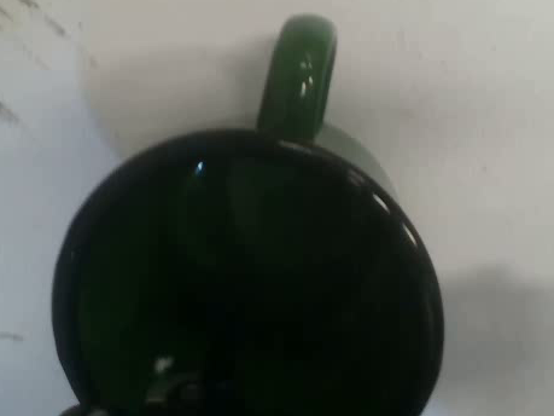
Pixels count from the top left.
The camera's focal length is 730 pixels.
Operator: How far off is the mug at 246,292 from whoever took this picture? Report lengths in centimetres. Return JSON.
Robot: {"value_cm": 22.1}
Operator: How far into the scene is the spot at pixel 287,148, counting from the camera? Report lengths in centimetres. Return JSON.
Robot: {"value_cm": 16.3}
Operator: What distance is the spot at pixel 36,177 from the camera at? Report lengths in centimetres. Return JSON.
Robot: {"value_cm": 24.3}
